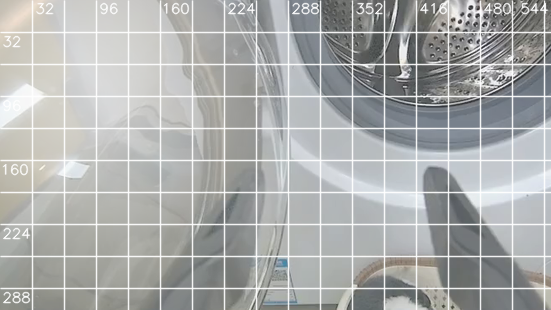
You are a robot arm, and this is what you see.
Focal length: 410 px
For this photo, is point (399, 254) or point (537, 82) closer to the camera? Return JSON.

{"value": "point (537, 82)"}

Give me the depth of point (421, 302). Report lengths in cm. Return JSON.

{"value_cm": 47.7}

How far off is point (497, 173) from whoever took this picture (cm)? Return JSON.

{"value_cm": 47.7}

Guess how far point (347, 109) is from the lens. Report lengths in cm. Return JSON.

{"value_cm": 47.2}

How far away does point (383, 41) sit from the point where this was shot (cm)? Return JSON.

{"value_cm": 79.3}

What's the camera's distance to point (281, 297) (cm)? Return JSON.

{"value_cm": 66.6}

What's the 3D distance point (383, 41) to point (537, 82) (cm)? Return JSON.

{"value_cm": 40.3}

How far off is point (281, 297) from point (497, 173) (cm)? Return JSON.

{"value_cm": 38.5}

